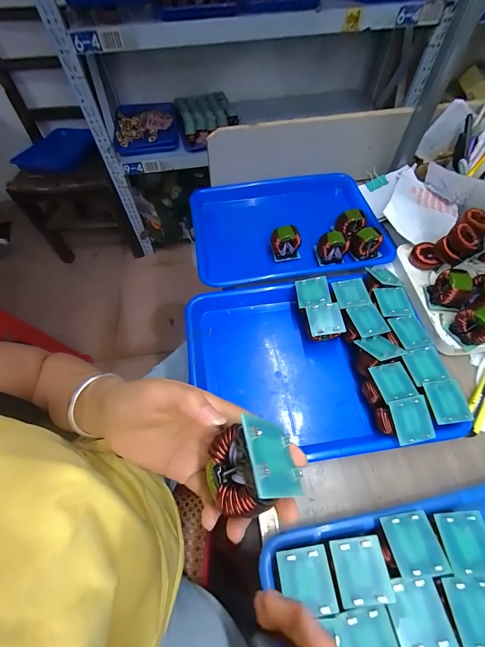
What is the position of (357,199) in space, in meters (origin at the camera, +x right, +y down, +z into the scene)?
(0.246, -0.265, 0.606)

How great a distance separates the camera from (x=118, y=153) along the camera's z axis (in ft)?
3.63

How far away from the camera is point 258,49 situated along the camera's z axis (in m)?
0.97

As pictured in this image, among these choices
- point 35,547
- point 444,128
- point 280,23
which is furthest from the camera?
point 280,23

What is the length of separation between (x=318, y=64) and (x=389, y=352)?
1.28 meters

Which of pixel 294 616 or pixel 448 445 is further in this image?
pixel 448 445

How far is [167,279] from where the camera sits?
1.53 meters

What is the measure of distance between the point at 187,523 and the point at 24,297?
1.83 meters

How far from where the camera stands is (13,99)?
1299mm

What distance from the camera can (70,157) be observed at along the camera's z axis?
129.4cm

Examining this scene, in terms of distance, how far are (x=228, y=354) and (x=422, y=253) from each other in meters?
0.35

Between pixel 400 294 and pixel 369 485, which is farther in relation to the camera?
pixel 400 294

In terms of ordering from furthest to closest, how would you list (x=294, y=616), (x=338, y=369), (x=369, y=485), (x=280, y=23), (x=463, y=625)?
(x=280, y=23) > (x=338, y=369) > (x=369, y=485) > (x=463, y=625) > (x=294, y=616)

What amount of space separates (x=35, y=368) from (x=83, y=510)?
15.8 cm

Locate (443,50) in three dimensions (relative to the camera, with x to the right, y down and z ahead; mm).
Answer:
(313, -425, 443)

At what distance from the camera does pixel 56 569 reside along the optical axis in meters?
0.18

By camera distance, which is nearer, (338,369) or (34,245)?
(338,369)

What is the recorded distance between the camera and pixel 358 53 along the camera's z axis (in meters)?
1.10

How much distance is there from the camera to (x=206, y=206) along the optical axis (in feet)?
1.96

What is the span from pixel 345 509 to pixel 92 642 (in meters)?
0.25

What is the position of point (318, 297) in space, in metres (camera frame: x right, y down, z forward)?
(0.109, -0.037, 0.406)

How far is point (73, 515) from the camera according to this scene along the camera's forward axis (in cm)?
19.8

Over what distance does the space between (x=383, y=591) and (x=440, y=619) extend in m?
0.05
